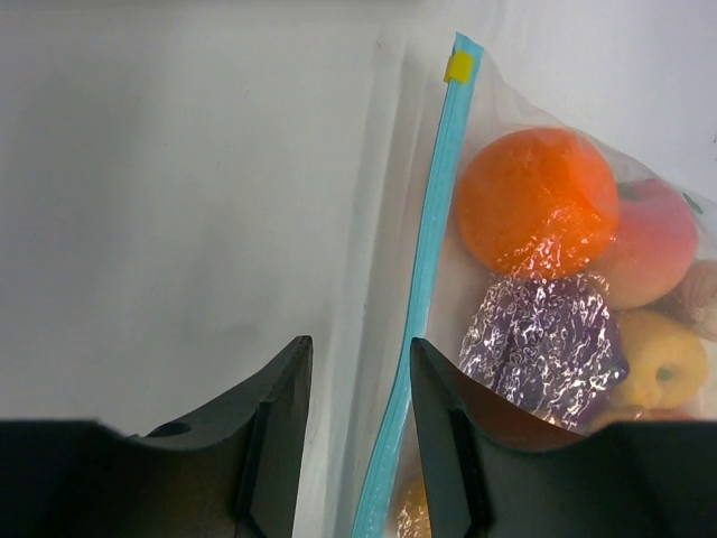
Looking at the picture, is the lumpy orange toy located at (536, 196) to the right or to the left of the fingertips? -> right
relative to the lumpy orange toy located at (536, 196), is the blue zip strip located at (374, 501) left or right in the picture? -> left
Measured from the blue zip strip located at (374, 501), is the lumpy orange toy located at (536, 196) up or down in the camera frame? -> up
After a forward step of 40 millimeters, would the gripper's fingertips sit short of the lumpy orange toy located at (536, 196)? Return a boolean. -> true
